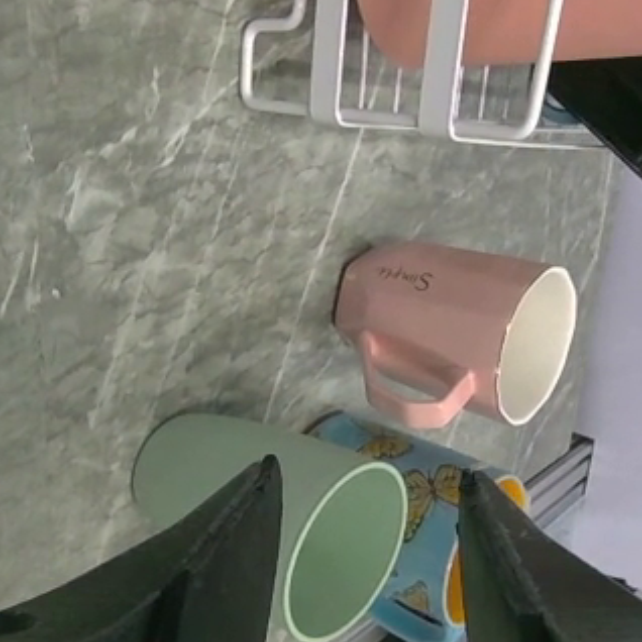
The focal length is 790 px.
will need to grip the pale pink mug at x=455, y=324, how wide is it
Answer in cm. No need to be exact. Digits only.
13
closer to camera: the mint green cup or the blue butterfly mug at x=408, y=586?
mint green cup
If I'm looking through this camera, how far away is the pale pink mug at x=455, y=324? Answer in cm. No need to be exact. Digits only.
38
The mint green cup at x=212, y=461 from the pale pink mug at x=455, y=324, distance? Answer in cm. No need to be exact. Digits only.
13
